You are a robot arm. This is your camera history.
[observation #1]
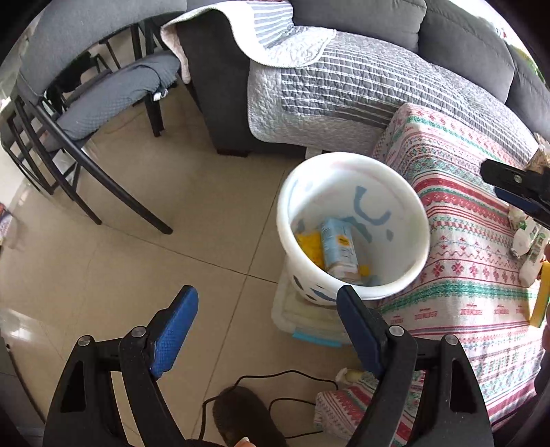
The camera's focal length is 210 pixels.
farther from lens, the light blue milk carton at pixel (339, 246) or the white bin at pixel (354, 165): the light blue milk carton
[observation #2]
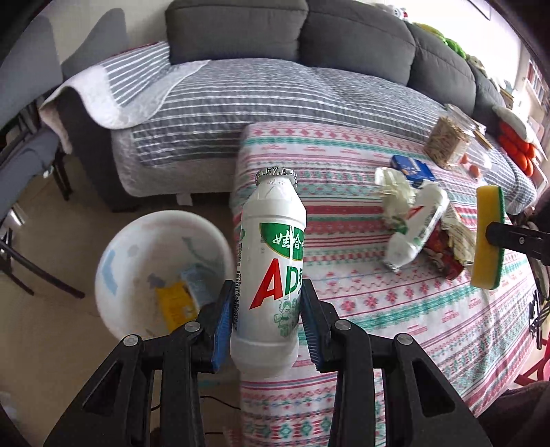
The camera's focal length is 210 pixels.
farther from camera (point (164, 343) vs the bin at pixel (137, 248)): the bin at pixel (137, 248)
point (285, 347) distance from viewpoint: 3.7 in
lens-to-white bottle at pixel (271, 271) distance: 3.9 in
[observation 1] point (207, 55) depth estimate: 14.5 in
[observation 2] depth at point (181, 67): 20.4 in
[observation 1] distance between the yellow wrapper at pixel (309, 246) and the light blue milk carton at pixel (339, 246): 2.2 in
